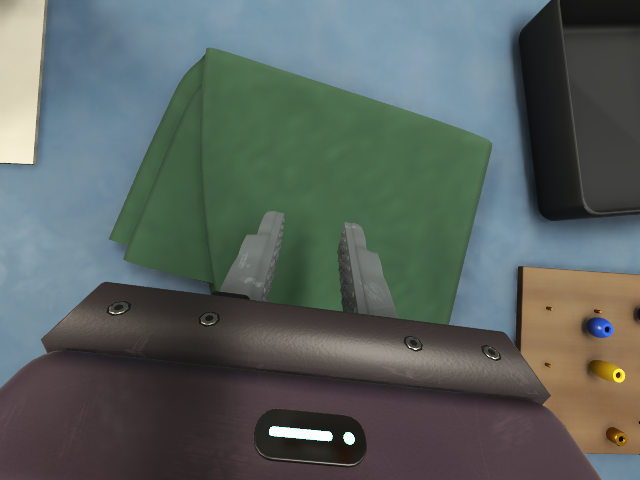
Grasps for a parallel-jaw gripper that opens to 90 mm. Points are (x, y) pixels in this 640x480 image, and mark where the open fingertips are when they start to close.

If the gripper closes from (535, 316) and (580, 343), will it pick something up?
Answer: No

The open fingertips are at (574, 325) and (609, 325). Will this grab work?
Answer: Yes

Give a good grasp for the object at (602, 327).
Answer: [[589, 346], [595, 305]]

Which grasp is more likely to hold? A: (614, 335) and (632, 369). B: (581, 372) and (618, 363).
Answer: B

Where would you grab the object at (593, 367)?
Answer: [[594, 387], [604, 349]]

